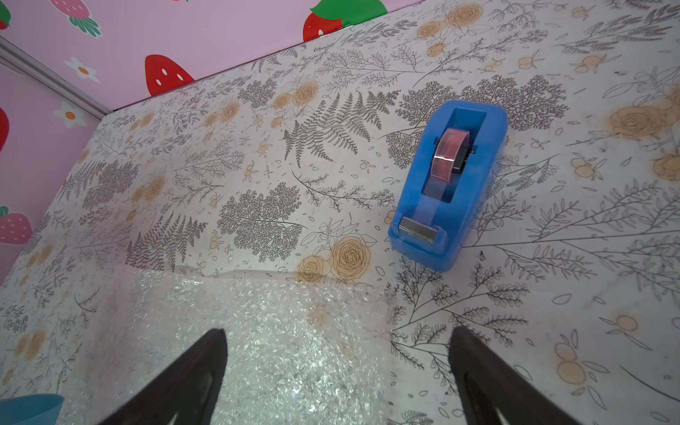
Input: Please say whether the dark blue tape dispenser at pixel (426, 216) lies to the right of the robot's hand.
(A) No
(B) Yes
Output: B
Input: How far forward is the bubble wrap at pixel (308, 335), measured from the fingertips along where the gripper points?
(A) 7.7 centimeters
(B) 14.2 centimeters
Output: A
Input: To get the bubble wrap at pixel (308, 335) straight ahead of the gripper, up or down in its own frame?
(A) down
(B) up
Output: A
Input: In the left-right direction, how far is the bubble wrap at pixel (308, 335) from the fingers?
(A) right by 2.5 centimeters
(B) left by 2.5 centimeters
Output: B
